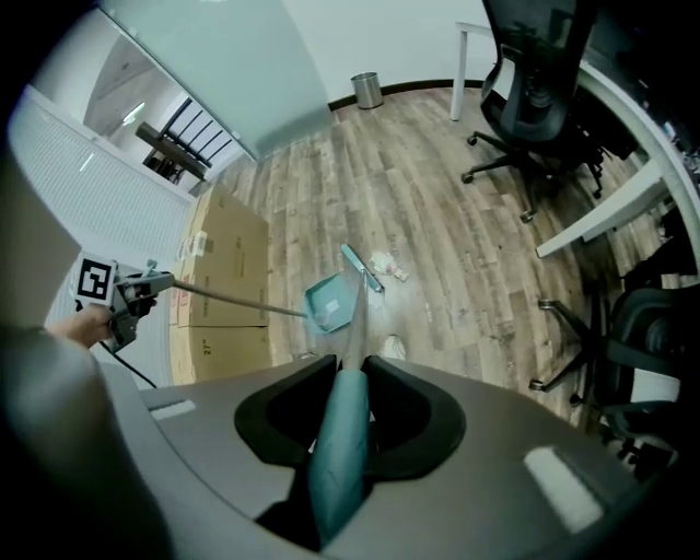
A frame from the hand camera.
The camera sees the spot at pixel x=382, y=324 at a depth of 0.710 meters.
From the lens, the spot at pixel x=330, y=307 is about 0.778 meters away.
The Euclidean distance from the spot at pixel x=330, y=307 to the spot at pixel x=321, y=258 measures 0.269 meters.
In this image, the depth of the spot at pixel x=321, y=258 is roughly 0.865 meters.
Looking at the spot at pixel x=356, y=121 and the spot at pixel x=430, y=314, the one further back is the spot at pixel x=356, y=121.
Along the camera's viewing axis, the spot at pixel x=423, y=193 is 0.799 meters out.
